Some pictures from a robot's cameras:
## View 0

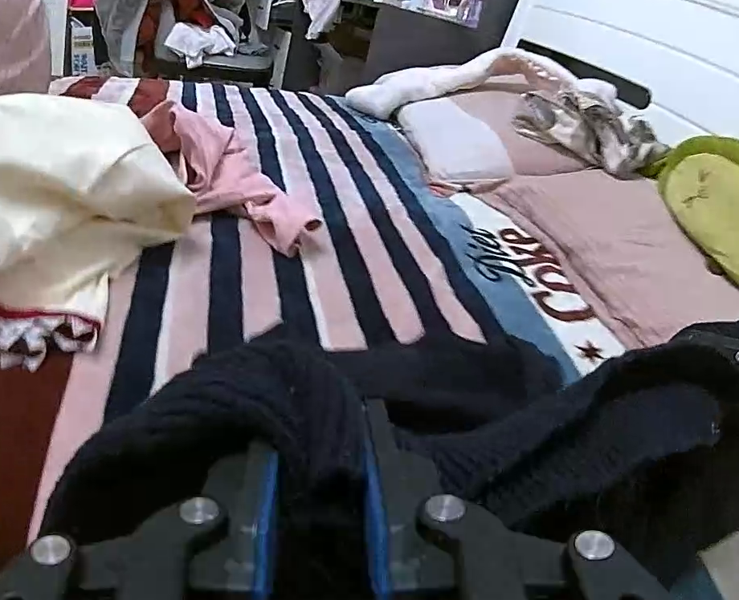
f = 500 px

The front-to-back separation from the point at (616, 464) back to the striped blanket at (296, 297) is 296 millimetres.
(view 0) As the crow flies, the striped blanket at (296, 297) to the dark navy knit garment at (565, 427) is 341 millimetres.
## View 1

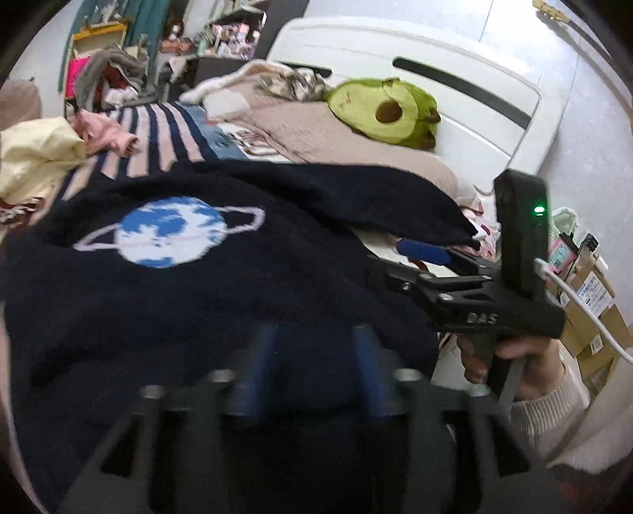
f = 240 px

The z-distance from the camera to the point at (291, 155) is 523 millimetres.
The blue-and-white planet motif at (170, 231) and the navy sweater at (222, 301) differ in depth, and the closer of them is the navy sweater.
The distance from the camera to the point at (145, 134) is 505 millimetres.
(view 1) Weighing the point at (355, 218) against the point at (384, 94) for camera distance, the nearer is the point at (355, 218).
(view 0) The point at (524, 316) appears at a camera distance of 537 millimetres.
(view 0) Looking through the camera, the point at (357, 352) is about 409 millimetres away.
